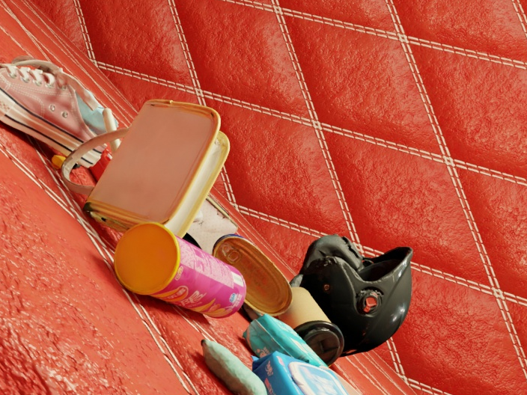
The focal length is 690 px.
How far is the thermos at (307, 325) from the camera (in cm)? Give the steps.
Edge pixels: (291, 302), (342, 351)
Physical span parallel to the image plane ≈ 11.1 cm
Span in pixels = √((342 - 291)² + (351 - 302)²) = 71 px
Distance = focal length · physical span / span in pixels = 690 · 11.1 / 71 = 107.9 cm
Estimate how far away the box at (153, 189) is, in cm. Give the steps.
Edge pixels: (85, 209), (207, 143)
Physical span parallel to the image plane ≈ 20.9 cm
Span in pixels = √((207 - 85)² + (209 - 143)²) = 139 px
Distance = focal length · physical span / span in pixels = 690 · 20.9 / 139 = 103.7 cm
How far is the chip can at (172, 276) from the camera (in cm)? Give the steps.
Edge pixels: (117, 242), (242, 305)
Physical span parallel to the image plane ≈ 15.3 cm
Span in pixels = √((242 - 117)² + (305 - 242)²) = 140 px
Distance = focal length · physical span / span in pixels = 690 · 15.3 / 140 = 75.4 cm
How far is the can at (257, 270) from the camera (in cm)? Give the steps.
Edge pixels: (227, 234), (280, 314)
Physical span parallel to the image plane ≈ 14.9 cm
Span in pixels = √((280 - 227)² + (314 - 234)²) = 96 px
Distance = focal length · physical span / span in pixels = 690 · 14.9 / 96 = 107.1 cm
